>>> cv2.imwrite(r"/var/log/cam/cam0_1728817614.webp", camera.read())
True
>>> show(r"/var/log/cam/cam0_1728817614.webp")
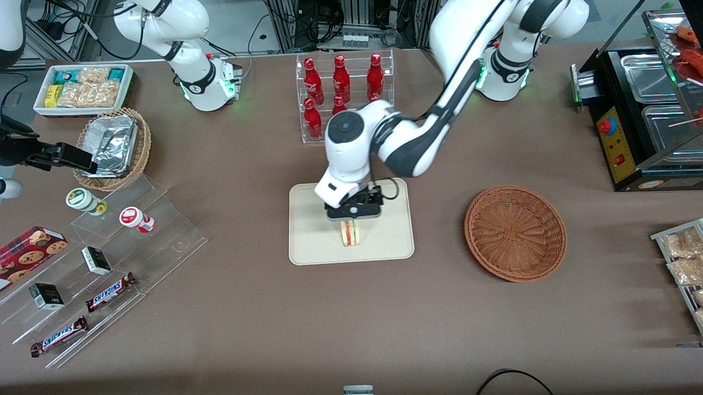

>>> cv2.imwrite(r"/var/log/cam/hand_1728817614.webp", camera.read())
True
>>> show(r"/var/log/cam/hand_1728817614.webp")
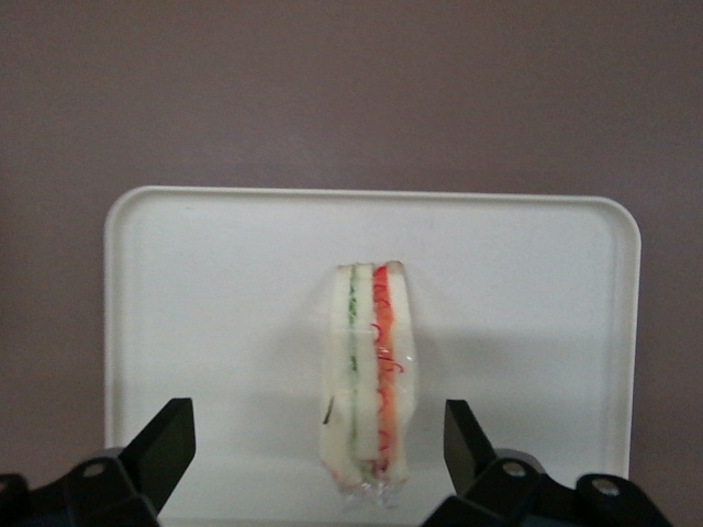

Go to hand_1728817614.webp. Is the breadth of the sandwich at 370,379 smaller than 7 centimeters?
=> Yes.
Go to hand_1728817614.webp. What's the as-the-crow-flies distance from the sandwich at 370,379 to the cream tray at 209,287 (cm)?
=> My estimate is 15 centimeters.
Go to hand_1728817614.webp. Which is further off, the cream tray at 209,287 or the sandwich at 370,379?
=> The cream tray, by depth.
